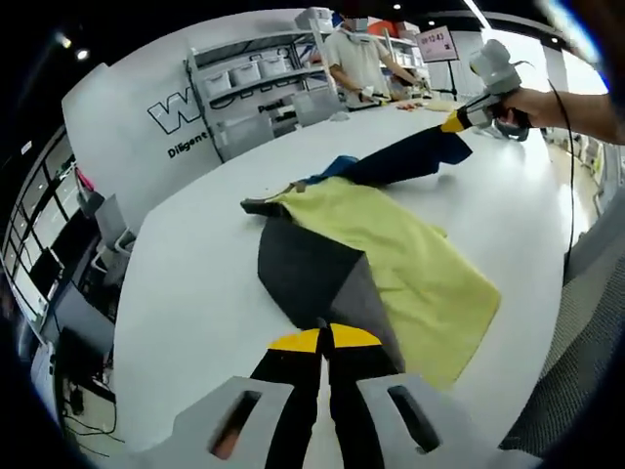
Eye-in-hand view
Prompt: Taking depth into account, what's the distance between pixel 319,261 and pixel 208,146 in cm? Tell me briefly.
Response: Close to 256.6 cm.

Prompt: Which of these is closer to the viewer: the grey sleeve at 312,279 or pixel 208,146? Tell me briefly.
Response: The grey sleeve at 312,279, it seems.

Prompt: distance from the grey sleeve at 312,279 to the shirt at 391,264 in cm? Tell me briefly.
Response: 9.0 cm

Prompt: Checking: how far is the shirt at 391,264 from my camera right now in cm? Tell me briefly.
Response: The camera is 22.4 cm from the shirt at 391,264.

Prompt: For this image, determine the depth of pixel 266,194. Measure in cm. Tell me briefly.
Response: Estimated at 45.9 cm.

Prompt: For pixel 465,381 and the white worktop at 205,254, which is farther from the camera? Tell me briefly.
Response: The white worktop at 205,254 lies farther out.

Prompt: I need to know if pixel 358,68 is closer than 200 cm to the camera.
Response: Yes.

